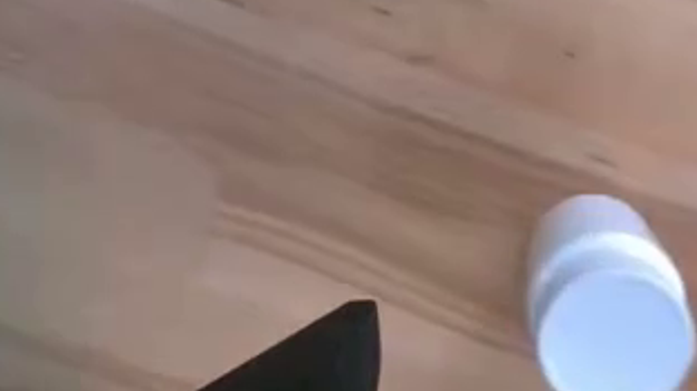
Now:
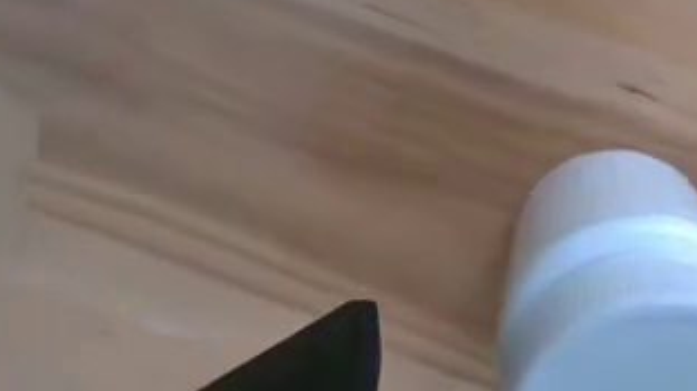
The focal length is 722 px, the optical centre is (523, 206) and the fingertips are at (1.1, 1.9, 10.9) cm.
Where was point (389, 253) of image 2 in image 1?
[448, 261]
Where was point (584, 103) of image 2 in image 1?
[565, 166]
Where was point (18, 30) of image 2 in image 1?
[209, 119]
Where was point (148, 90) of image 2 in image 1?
[292, 157]
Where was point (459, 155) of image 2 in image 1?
[490, 198]
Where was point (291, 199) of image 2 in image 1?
[384, 227]
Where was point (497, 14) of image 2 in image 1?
[514, 112]
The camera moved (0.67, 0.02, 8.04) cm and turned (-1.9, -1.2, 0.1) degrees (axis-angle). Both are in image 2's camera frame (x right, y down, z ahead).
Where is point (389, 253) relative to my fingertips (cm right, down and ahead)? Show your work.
Match in image 1: (448, 261)
Lens distortion: small
Without the rotation = (448, 261) rotated by (1.9, 1.2, -0.1) degrees = (463, 237)
Shift in x = 463 - 389 = 74 px
Pixels from centre = 463 - 523 = -60 px
Depth = (focal length * move right - pixels from centre * move ahead) / shift = (722 * 0.67 - (-60) * 8.04) / 74 = (483.74 - (-482.4)) / 74 = 966.14 / 74 = 13.1 cm
Right of the camera = (x - centre x) * depth / focal length = (389 - 523) * 13.1 / 722 = -2.4 cm
Down from the camera = (y - centre y) * depth / focal length = (253 - 206) * 13.1 / 722 = 0.9 cm
Offset = (right, down, depth) - fingertips = (-2.4, 0.9, 13.1) - (1.1, 1.9, 10.9) = (-3.5, -1.0, 2.2) cm
If I closed now, would that point be between the fingertips? no
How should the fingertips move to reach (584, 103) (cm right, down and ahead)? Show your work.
Match in image 1: (565, 166)
Lens distortion: small
Without the rotation = (565, 166) rotated by (1.9, 1.2, -0.1) degrees = (580, 142)
Shift in y = 142 - 103 = 39 px
Pixels from centre = 142 - 206 = -64 px
Depth = (focal length * move down - pixels from centre * move ahead) / shift = (722 * 0.02 - (-64) * 8.04) / 39 = (14.44 - (-514.56)) / 39 = 529 / 39 = 13.6 cm
Right of the camera = (x - centre x) * depth / focal length = (584 - 523) * 13.6 / 722 = 1.1 cm
Down from the camera = (y - centre y) * depth / focal length = (103 - 206) * 13.6 / 722 = -1.9 cm
Offset = (right, down, depth) - fingertips = (1.1, -1.9, 13.6) - (1.1, 1.9, 10.9) = (0.0, -3.8, 2.7) cm
If I closed now, would that point be between the fingertips? no
